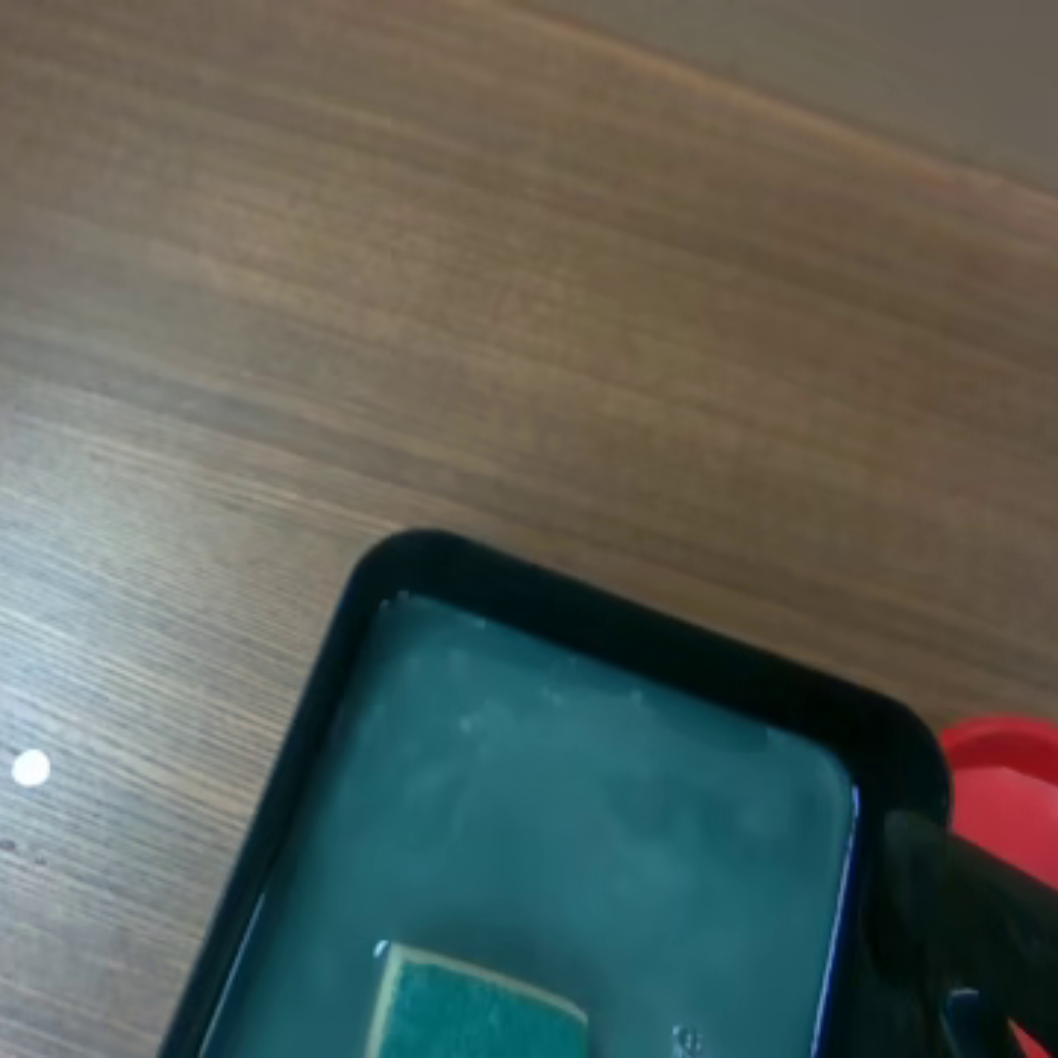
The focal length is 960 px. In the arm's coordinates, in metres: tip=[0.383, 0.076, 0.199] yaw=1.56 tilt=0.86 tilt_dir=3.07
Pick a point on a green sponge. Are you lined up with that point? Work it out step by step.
Green sponge: at (459, 1012)
Where the gripper would land, going straight down: (341, 912)
Offset right in the image: about 0.032 m
Offset up in the image: about -0.025 m
Image right, in the arm's axes = (cos(yaw), sin(yaw)) = (cos(1.56), sin(1.56)) = (0.011, 1.000)
Image up, in the arm's axes = (-sin(yaw), cos(yaw)) = (-1.000, 0.011)
Move = offset right * image right + offset up * image up = 0.032 * (0.011, 1.000) + (-0.025) * (-1.000, 0.011) = (0.025, 0.032) m
Target = tip + move = (0.383, 0.076) + (0.025, 0.032) = (0.408, 0.108) m
Distance to move = sqrt(0.025^2 + 0.032^2) = 0.041 m
Lined up (within 0.02 m)? 0.041 >= 0.02, so no
